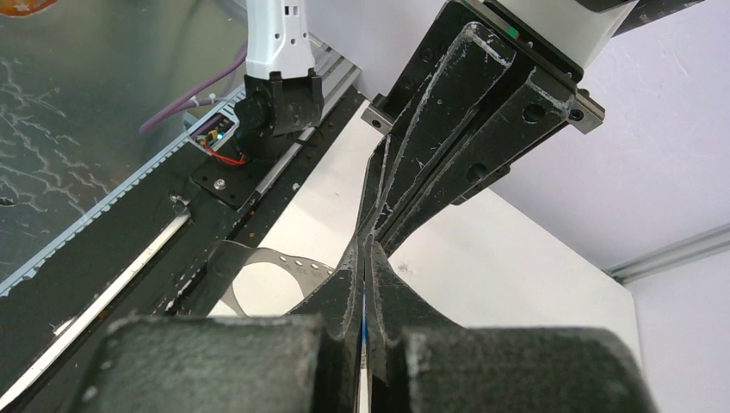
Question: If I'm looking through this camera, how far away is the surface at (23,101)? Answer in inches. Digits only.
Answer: 16.1

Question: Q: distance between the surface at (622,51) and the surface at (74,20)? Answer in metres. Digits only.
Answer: 0.774

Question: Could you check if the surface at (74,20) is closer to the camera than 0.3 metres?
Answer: Nope

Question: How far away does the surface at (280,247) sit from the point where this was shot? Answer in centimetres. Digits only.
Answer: 47.3

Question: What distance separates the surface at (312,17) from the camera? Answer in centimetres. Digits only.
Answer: 69.1

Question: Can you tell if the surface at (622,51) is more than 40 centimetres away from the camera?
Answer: Yep

